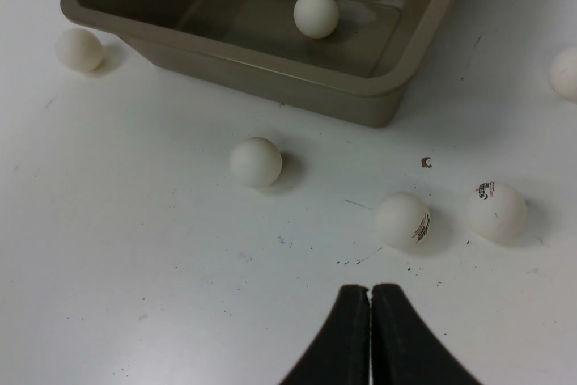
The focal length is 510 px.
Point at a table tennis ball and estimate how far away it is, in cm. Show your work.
Pixel: (316, 8)
Edges: (293, 15), (338, 15)
Size in pixels = 338 - 293 = 45 px
Actual size ≈ 3.9 cm
Depth = focal length * actual size / size in pixels = 510 * 3.9 / 45 = 44.2 cm
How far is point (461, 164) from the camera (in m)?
0.397
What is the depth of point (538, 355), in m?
0.326
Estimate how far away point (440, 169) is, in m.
0.397
